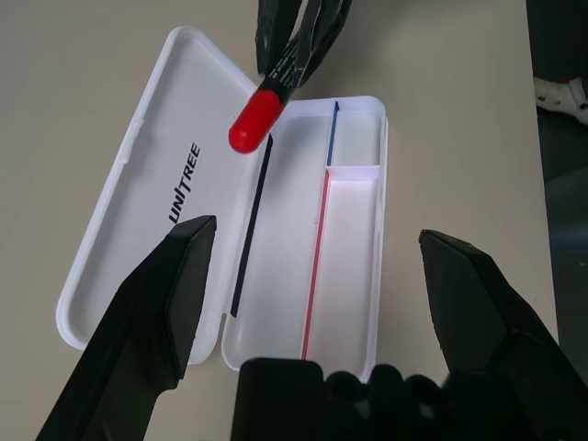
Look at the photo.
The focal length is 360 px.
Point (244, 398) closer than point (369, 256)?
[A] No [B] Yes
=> [B]
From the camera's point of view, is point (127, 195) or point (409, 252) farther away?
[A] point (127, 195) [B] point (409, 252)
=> [B]
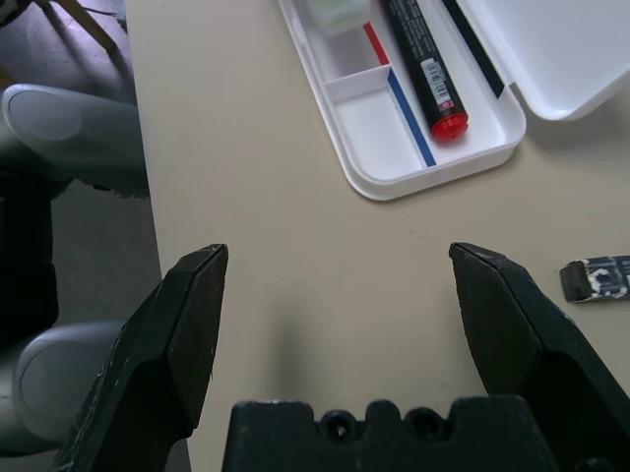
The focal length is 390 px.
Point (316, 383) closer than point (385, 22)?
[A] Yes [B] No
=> [A]
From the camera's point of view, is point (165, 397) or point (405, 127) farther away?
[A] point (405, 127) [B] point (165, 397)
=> [A]
